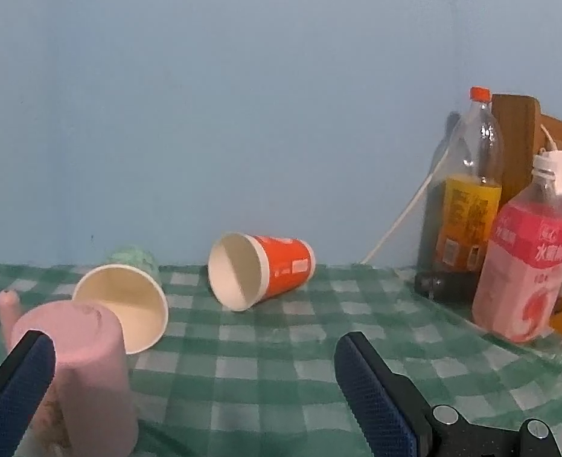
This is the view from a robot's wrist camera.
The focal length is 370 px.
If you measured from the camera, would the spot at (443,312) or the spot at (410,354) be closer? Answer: Should be the spot at (410,354).
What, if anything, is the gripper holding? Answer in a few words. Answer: Nothing
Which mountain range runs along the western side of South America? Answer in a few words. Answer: The Andes
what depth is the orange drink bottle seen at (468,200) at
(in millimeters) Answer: 439 mm, roughly.
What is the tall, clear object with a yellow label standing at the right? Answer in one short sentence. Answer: It is a plastic bottle.
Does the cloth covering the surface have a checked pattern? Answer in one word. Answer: Yes
